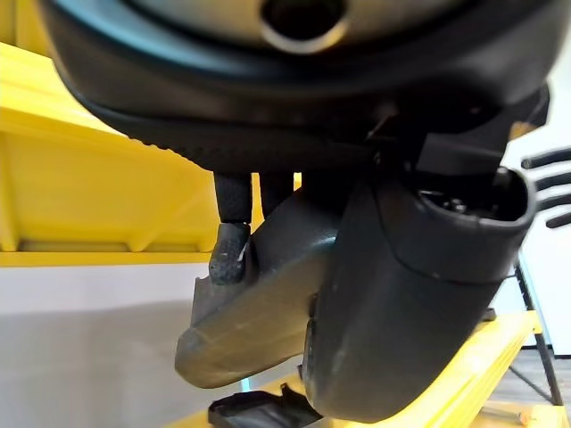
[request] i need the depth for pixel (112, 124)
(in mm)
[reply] 67mm
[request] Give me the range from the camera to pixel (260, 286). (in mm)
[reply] 108mm
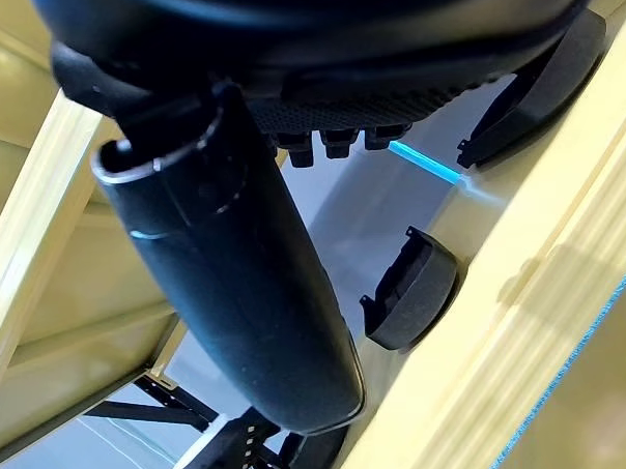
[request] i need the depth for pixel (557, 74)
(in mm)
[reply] 325mm
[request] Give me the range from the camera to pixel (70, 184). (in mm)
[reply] 282mm
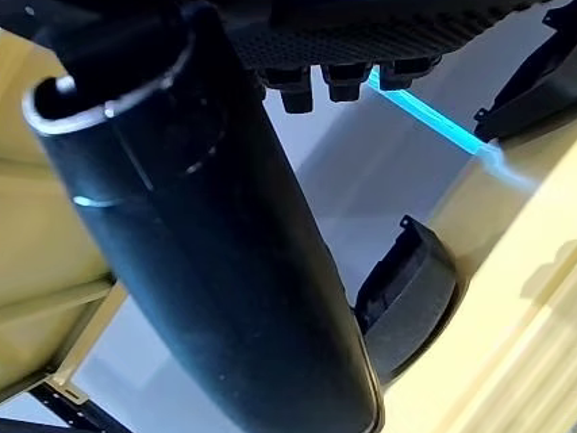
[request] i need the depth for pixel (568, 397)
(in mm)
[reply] 209mm
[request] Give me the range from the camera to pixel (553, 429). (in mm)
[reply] 210mm
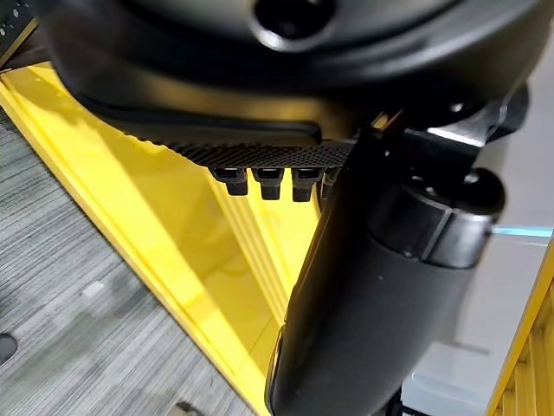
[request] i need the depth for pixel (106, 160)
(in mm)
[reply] 502mm
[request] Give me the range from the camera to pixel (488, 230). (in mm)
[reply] 51mm
